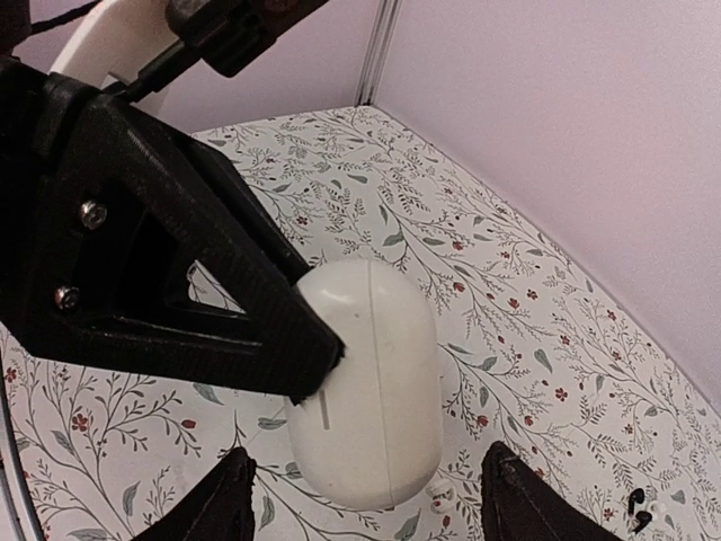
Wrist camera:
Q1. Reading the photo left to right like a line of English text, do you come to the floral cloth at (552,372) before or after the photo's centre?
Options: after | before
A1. after

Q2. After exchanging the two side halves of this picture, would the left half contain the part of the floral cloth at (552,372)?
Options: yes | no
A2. yes

